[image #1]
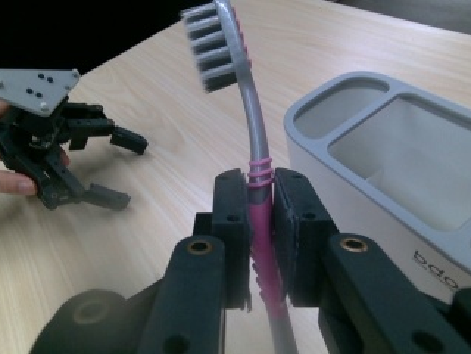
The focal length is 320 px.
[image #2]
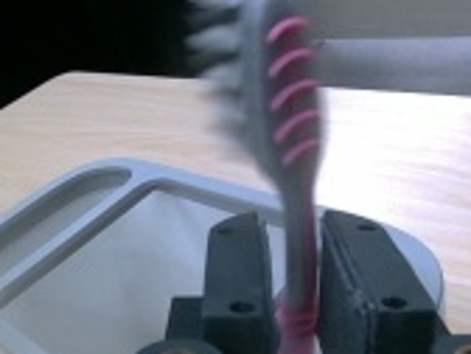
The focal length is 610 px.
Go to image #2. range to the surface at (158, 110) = 21.8 inches
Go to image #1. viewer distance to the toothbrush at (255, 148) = 3.8 inches
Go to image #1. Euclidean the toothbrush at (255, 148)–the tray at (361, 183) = 3.2 inches
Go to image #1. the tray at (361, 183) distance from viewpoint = 6.1 inches
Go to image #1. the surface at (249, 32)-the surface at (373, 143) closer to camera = the surface at (373, 143)
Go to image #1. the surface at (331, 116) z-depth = 8.5 inches
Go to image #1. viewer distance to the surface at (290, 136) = 7.3 inches
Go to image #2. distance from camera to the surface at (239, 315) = 3.0 inches
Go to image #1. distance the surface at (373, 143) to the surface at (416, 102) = 1.4 inches
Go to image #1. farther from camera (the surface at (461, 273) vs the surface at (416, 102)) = the surface at (416, 102)
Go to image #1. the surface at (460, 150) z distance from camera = 7.3 inches
